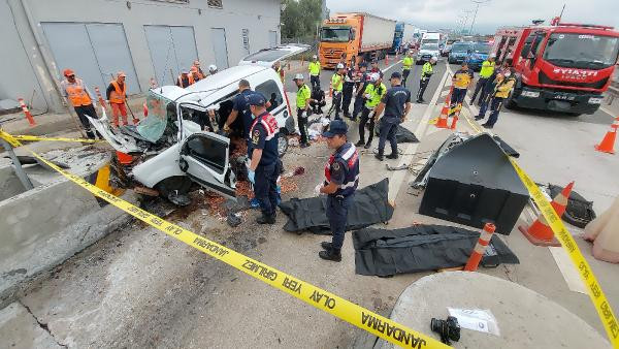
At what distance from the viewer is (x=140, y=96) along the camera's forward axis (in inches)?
496

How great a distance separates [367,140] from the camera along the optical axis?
8.36 metres

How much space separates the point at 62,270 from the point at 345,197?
3.95m

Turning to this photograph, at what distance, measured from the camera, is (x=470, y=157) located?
15.9 feet

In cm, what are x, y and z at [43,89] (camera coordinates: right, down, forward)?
(-923, -296, 997)

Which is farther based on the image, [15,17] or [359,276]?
[15,17]

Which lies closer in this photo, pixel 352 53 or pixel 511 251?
pixel 511 251

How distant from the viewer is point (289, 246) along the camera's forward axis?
14.5ft

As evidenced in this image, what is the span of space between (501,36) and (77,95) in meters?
20.5

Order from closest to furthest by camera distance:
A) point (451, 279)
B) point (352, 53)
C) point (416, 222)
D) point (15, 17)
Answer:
point (451, 279), point (416, 222), point (15, 17), point (352, 53)

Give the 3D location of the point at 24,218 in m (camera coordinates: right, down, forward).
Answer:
(-3.70, 0.57, 3.72)

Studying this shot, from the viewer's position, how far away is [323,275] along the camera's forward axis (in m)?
3.91

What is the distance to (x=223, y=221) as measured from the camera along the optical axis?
4.93 m

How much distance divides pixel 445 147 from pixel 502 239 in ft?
6.51

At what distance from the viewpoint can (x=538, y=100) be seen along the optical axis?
10797mm

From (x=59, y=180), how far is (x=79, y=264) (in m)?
1.23

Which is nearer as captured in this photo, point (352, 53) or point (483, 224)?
point (483, 224)

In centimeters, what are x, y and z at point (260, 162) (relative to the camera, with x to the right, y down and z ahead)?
(-74, -18, 434)

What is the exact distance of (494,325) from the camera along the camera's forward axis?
2498 mm

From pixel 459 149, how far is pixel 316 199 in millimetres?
2606

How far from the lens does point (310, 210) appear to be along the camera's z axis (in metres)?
5.05

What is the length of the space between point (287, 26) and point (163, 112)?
39523 millimetres

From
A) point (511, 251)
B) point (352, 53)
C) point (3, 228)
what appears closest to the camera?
point (3, 228)
